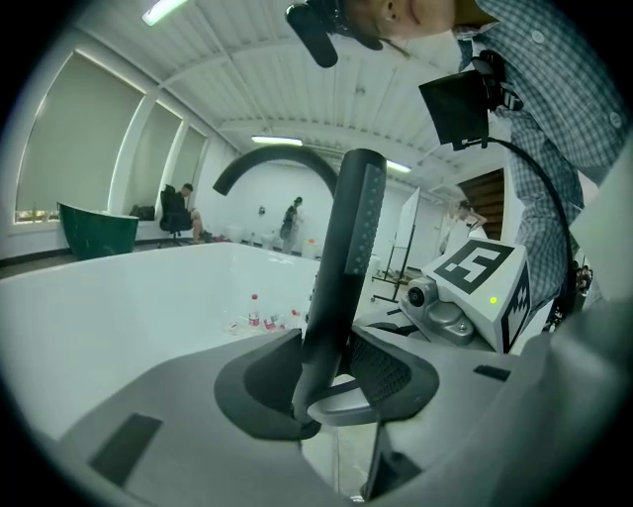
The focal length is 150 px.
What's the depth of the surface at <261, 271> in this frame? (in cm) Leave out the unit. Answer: 96
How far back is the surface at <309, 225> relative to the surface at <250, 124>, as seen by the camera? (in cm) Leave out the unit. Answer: 184
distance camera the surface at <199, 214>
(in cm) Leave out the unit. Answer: 238
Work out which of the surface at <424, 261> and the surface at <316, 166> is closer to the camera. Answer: surface at <316, 166>
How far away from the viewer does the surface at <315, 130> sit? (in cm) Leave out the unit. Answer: 246
